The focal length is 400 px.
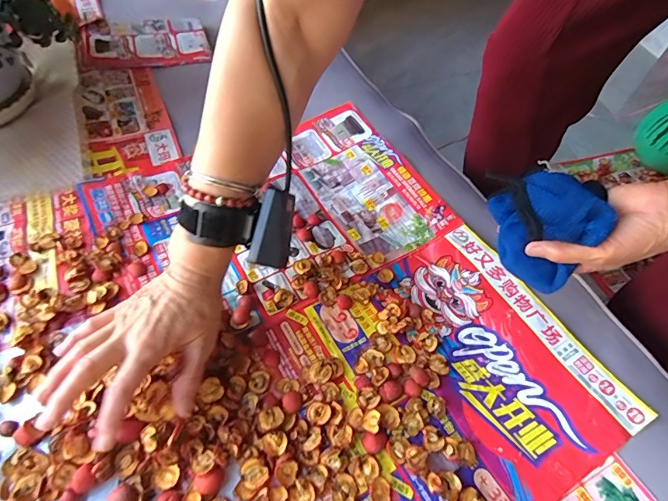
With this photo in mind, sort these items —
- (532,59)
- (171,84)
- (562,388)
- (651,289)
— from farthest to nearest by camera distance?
(171,84) > (651,289) > (532,59) > (562,388)

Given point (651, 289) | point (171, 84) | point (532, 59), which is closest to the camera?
point (532, 59)

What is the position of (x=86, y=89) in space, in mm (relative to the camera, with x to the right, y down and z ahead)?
(-399, -260, 643)

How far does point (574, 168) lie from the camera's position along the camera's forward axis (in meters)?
1.091

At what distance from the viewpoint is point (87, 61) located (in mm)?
675

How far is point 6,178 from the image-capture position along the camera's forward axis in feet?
1.642

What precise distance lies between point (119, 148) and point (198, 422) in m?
0.410

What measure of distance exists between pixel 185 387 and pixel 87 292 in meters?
0.177

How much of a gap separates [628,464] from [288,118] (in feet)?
1.448

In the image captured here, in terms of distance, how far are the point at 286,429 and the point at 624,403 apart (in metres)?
0.337

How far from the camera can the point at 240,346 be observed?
1.322ft

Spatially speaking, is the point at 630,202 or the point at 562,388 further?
the point at 562,388

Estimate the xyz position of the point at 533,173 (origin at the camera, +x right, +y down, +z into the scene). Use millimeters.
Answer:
(185, -72, 370)

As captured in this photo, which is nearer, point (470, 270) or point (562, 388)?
point (562, 388)

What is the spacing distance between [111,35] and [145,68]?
0.372 ft

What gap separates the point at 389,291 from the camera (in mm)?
471

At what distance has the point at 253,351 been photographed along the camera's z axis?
41.2cm

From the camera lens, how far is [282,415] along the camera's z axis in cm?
36.7

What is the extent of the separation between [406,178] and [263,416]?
362mm

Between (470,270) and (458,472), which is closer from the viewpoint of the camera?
(458,472)

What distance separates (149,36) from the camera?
74.6cm

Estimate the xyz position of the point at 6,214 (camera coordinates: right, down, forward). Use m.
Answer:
(-0.404, -0.044, 0.491)

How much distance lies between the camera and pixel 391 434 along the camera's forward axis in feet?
1.213
